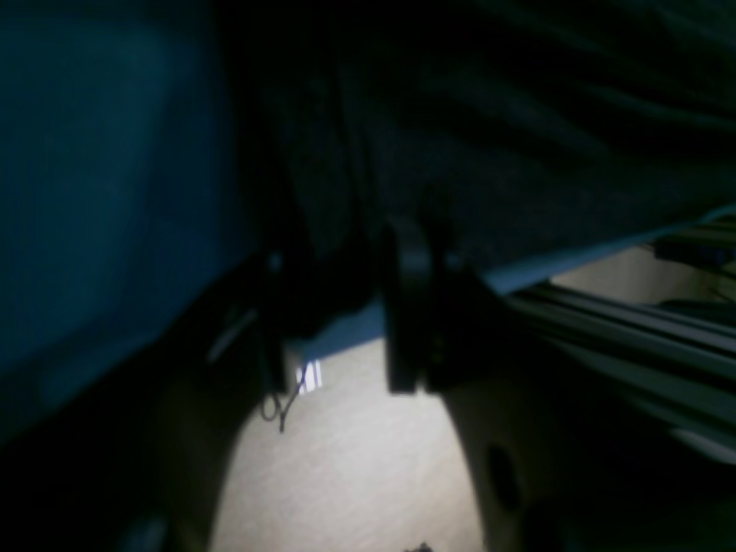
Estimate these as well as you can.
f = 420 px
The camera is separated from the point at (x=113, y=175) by 8.5 centimetres.
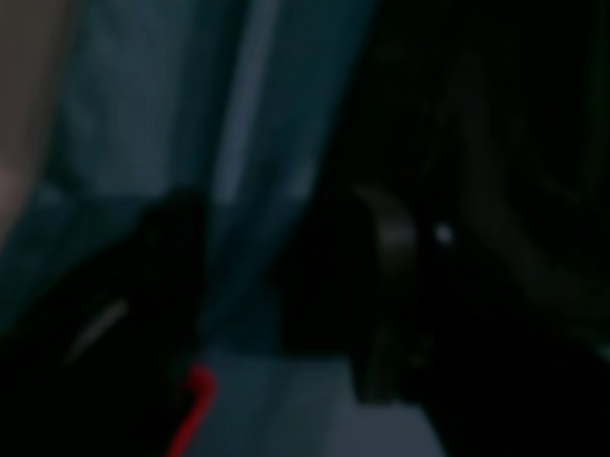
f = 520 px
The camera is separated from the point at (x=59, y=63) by 10.8 centimetres.
